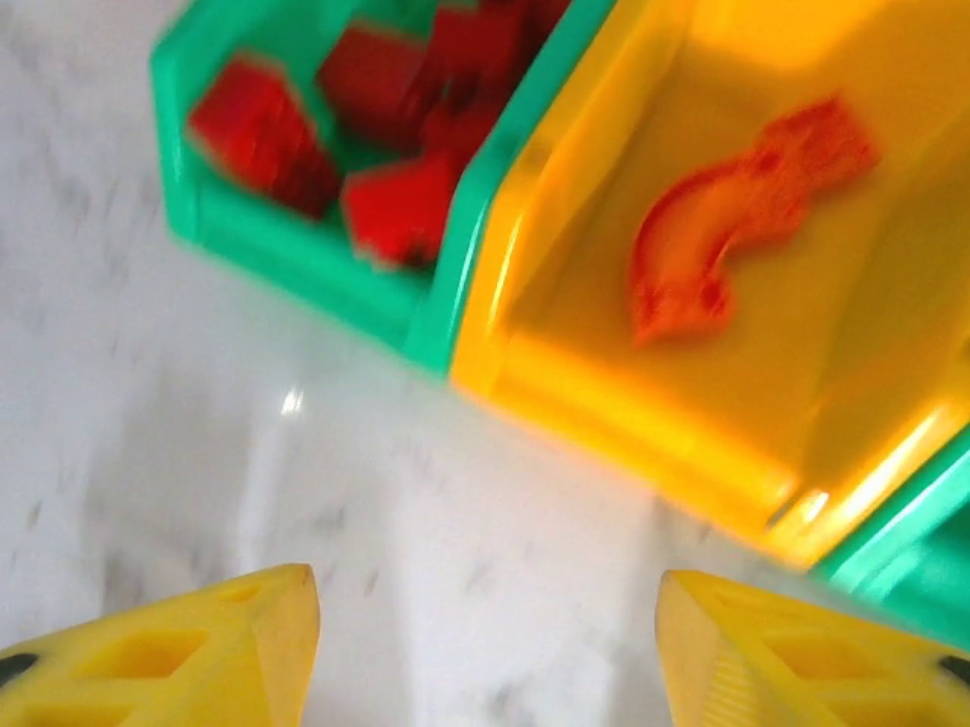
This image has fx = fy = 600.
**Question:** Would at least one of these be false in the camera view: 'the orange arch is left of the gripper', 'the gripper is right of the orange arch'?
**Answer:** yes

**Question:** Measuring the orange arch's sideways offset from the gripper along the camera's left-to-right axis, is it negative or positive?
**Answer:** positive

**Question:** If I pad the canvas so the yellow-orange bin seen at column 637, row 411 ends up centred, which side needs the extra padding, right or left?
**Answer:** right

